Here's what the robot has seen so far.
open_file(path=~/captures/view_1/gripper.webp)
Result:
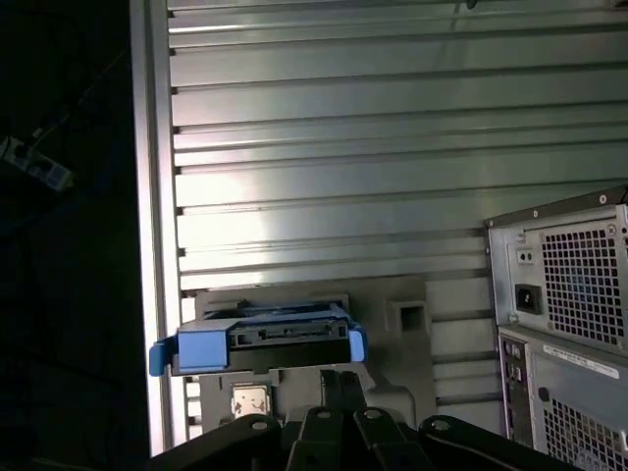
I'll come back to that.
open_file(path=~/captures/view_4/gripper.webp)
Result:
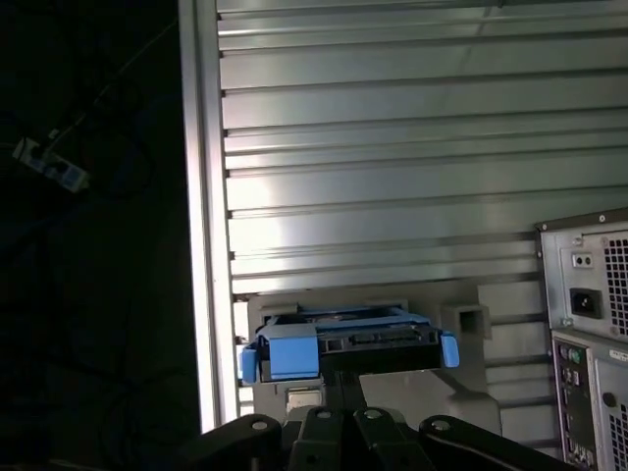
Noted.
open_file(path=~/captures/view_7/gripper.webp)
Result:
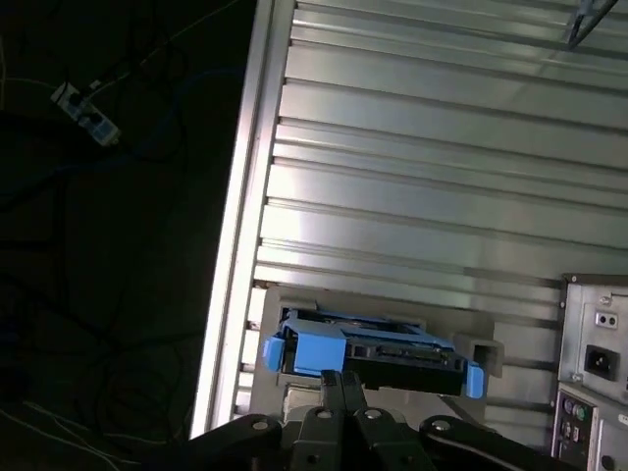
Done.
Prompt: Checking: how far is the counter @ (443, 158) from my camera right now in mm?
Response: That's 376 mm.

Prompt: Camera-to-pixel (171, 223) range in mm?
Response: It's about 1181 mm away.

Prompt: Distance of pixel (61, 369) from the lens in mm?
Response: Estimated at 1156 mm.

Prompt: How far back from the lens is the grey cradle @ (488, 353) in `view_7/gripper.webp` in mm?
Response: Around 333 mm.

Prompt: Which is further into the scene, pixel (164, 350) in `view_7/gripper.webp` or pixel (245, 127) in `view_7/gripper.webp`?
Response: pixel (164, 350) in `view_7/gripper.webp`

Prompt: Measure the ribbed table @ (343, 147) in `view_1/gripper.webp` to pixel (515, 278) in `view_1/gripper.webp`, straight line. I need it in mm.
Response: 200 mm

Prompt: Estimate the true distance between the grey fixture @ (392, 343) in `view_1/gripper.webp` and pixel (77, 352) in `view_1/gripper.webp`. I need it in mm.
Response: I'd say 1143 mm.

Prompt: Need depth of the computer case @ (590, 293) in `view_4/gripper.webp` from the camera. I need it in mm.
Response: 321 mm, roughly.

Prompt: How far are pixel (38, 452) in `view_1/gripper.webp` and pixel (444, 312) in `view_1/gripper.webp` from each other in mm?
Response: Looks like 1348 mm.

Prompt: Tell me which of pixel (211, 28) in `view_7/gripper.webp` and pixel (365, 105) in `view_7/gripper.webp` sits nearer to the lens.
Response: Pixel (365, 105) in `view_7/gripper.webp`, I think.

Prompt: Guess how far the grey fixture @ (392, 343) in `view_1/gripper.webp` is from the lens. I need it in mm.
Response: It's about 363 mm away.

